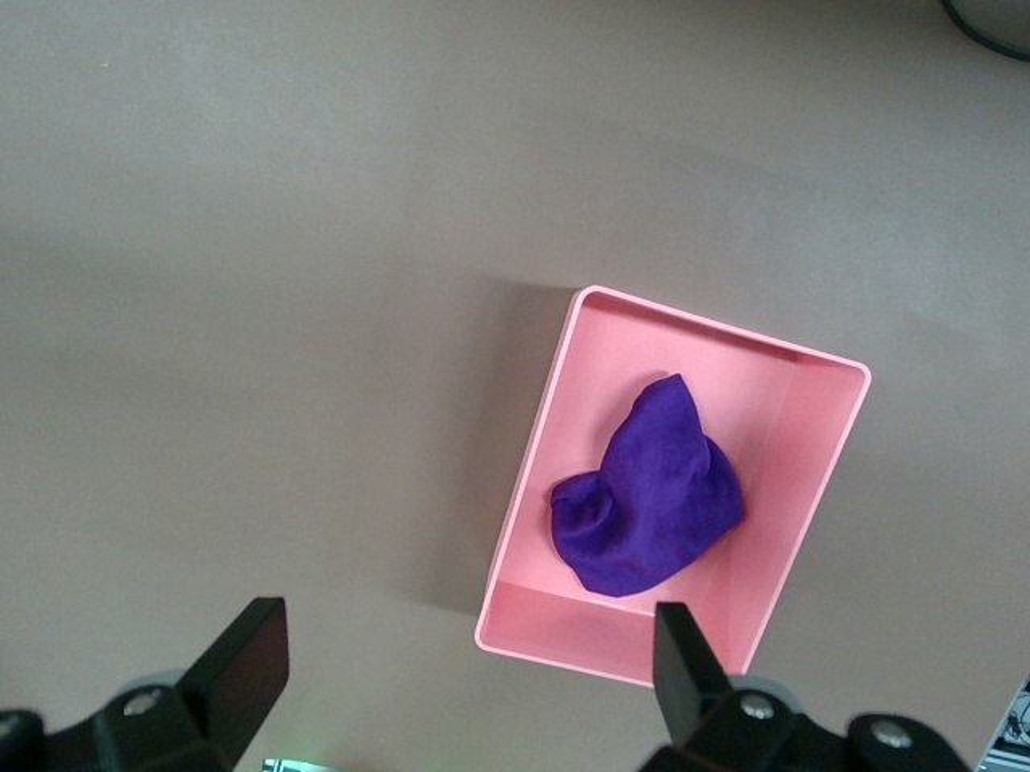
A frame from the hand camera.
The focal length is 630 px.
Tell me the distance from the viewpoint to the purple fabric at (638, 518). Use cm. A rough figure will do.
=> 58 centimeters
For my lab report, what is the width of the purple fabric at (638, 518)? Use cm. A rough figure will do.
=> 18 centimeters
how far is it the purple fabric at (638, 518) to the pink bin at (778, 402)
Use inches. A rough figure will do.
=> 7 inches
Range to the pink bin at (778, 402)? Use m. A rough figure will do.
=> 0.59 meters
